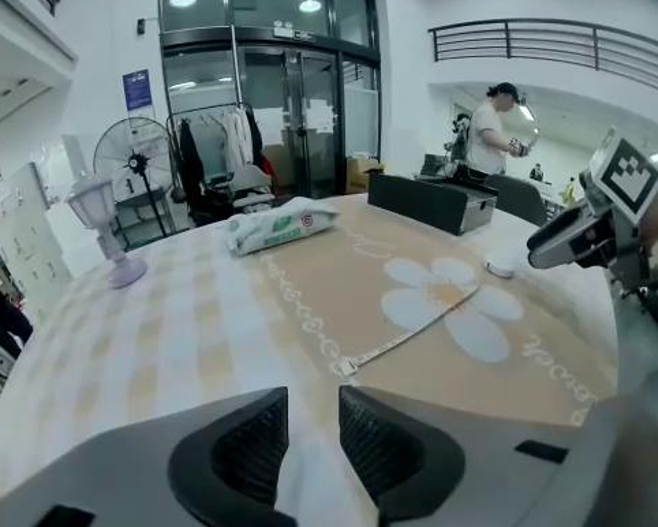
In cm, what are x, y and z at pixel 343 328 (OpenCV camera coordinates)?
(1.4, 6.0, 18.4)

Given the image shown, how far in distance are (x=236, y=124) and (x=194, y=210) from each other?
114.0 centimetres

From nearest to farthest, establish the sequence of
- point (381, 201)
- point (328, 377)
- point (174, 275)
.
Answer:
point (328, 377)
point (174, 275)
point (381, 201)

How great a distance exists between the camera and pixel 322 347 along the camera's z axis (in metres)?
0.166

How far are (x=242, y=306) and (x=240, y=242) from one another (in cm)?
12.4

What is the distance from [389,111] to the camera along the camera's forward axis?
3.522 meters

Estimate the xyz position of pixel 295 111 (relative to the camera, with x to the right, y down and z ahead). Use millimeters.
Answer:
(-478, -2408, 2895)

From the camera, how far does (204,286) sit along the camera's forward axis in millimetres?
244

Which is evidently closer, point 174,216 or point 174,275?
point 174,275

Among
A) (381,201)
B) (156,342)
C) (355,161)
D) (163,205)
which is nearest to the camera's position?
(156,342)

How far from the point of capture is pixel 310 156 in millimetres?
3377

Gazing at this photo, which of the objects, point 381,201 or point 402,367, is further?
point 381,201

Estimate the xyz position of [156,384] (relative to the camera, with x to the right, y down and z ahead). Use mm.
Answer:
(-147, 100, 123)

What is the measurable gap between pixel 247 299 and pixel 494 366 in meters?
0.254

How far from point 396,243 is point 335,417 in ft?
0.922

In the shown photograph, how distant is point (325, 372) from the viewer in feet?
0.478

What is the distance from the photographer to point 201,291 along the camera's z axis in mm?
234

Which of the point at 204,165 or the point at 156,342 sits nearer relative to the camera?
the point at 156,342

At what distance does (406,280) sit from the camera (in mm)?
248

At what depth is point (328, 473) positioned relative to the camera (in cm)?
8.5

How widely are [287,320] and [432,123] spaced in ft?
18.787

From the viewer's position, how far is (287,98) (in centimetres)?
273.7

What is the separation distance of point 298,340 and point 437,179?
55.0 cm
